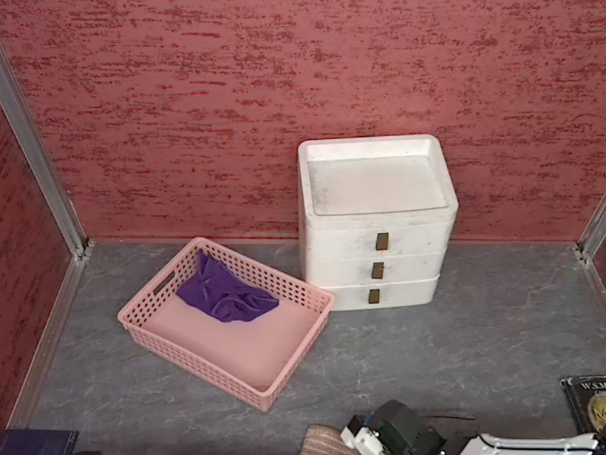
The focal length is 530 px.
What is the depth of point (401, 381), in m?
1.02
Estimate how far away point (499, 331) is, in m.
1.09
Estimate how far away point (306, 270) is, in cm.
104.0
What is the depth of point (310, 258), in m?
1.00
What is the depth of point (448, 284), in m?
1.17
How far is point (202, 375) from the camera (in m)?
0.99
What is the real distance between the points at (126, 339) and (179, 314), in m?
0.12
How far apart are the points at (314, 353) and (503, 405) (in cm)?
36.5
